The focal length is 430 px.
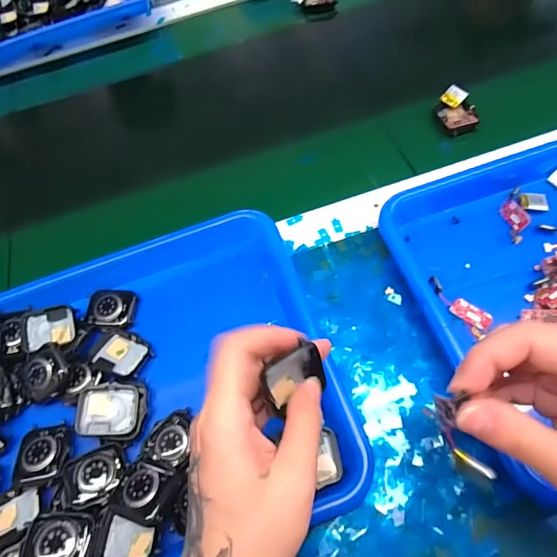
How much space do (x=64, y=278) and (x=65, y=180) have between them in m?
1.486

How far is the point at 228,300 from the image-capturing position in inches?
14.88

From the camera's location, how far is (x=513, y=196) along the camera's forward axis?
0.375 metres

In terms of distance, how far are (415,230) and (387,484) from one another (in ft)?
0.673

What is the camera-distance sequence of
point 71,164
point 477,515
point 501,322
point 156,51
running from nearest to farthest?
point 477,515 < point 501,322 < point 156,51 < point 71,164

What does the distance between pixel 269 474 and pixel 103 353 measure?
20.3 centimetres

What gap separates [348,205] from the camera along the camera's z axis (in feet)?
1.343

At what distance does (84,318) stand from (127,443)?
0.377ft

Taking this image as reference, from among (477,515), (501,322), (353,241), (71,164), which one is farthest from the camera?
(71,164)

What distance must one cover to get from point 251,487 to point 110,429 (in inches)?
6.43

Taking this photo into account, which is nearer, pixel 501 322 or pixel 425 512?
pixel 425 512

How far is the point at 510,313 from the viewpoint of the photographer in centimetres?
33.4

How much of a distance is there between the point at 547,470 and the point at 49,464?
31.1cm

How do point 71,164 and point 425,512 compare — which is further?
point 71,164

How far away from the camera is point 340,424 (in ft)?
0.976

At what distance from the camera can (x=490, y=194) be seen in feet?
1.268

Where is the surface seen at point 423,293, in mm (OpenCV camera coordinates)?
(111, 12, 327)

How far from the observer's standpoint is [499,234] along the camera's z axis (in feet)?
1.209

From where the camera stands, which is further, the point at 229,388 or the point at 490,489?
the point at 490,489

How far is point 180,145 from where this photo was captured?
1.254 metres

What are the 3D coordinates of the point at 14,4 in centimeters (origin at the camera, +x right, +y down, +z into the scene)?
(-36.8, -38.3, 59.8)

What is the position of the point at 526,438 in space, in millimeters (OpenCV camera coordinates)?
(110, 71, 191)

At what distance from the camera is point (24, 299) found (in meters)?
0.371
